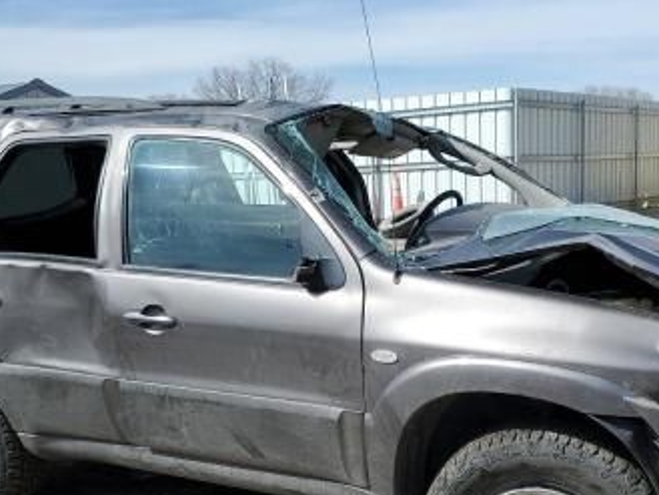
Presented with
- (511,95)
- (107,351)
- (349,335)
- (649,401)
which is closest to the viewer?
(649,401)

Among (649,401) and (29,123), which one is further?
(29,123)

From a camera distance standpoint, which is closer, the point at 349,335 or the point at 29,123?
the point at 349,335

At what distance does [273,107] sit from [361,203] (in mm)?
851

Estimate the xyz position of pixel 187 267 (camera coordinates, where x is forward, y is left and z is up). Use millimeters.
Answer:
(4012, 550, -80)

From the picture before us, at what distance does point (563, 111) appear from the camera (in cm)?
2196

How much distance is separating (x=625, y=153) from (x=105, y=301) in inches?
888

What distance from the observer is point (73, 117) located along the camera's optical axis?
15.0 ft

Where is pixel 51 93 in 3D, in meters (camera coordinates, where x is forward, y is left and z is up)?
(18.45, 4.87, 2.69)

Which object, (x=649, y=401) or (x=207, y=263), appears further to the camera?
(x=207, y=263)

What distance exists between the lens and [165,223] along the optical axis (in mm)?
4109

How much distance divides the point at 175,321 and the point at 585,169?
66.6 ft

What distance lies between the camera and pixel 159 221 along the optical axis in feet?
13.5

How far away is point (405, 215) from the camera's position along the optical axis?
4.60 meters

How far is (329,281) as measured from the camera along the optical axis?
11.9ft

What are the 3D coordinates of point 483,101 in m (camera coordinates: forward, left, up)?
(20.47, -3.07, 2.89)

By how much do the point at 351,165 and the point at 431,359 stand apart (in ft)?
6.58

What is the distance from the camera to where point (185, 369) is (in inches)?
156

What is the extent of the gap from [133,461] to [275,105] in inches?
63.2

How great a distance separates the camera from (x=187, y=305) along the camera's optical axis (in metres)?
3.94

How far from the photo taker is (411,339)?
3.43m

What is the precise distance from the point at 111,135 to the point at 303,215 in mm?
1036

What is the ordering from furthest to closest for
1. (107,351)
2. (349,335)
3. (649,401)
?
(107,351), (349,335), (649,401)
